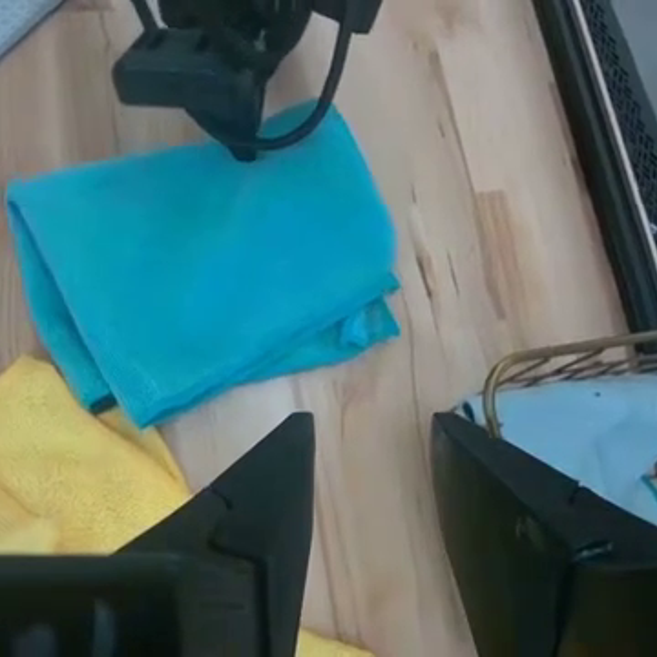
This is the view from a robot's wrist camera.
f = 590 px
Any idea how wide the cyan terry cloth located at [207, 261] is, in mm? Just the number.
143
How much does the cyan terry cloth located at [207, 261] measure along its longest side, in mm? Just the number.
209
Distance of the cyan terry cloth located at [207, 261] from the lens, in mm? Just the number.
332
